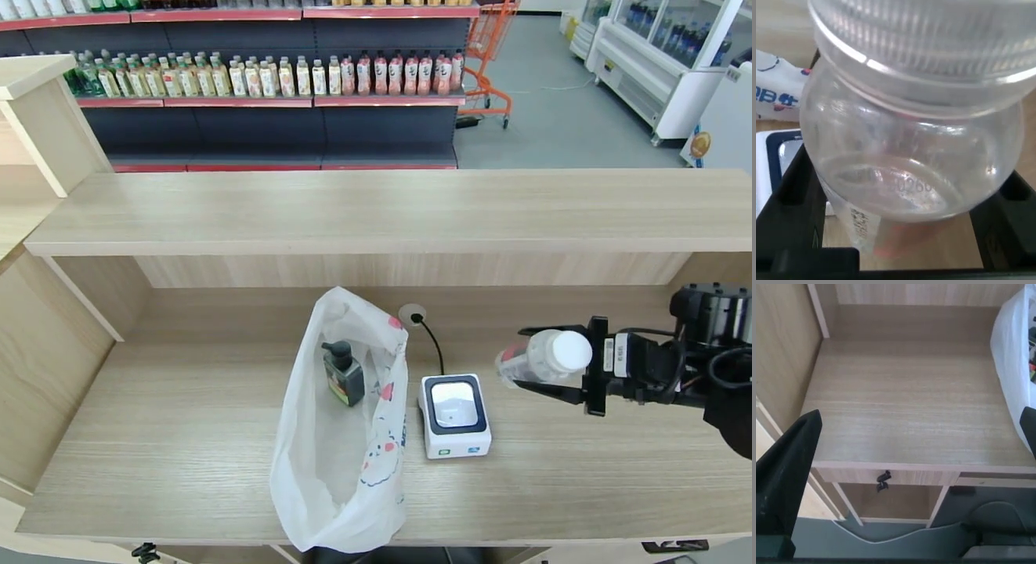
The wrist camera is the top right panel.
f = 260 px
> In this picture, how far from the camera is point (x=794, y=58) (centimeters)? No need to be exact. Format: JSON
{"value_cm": 39}
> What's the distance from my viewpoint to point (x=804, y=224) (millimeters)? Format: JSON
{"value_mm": 74}
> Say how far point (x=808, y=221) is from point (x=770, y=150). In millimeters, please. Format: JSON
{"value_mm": 203}
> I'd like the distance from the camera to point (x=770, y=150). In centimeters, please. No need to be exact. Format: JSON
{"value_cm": 25}
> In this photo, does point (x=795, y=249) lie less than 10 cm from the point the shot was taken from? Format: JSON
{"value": true}
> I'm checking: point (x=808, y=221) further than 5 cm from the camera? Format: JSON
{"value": true}
